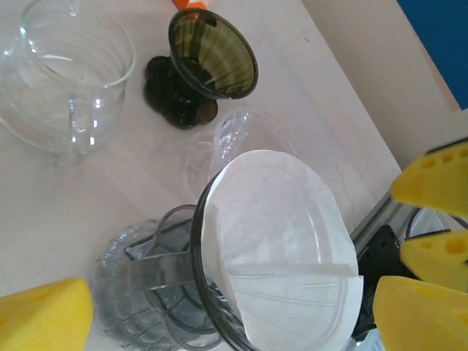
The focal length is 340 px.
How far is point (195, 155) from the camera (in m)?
0.378
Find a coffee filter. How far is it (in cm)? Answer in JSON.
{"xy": [282, 247], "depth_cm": 19.2}
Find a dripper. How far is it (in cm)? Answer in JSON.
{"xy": [163, 311], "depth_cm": 20.4}
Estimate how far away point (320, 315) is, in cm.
17.5
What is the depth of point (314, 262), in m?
0.191
